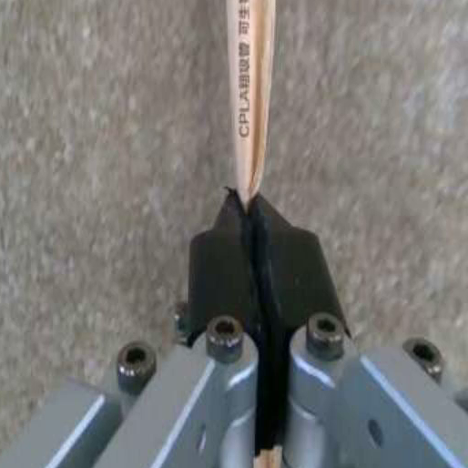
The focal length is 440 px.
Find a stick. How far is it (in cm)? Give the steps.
Pixel: (250, 31)
Edges: (228, 49), (273, 48)
Size in the image = sqrt((273 - 228)^2 + (49 - 48)^2) = 45 px
True size ≈ 1.4 cm
Distance = focal length * true size / size in the image = 440 * 1.4 / 45 = 13.7 cm
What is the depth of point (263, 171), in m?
0.14
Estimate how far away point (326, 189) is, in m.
0.14
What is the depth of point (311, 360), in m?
0.09
